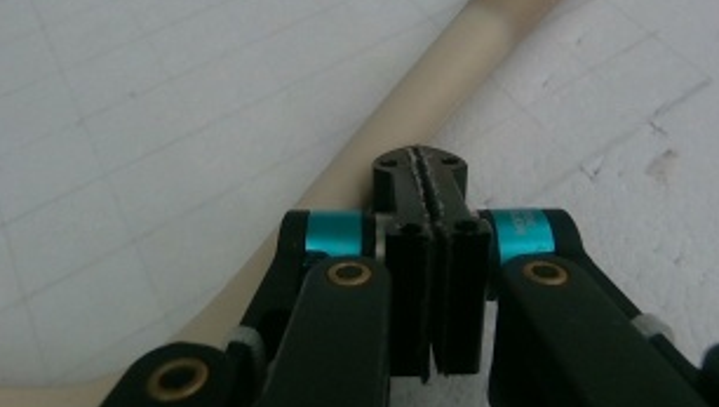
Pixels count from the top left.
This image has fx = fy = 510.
Can you tell me whether point column 614, row 271 or point column 353, row 311 is closer to the camera?
point column 353, row 311
Guess how far the handle at column 499, row 22 is from the lens. No need to be exact.
approx. 5 inches
Report the depth value at point column 637, row 34. No need to be exact.
approx. 5 inches
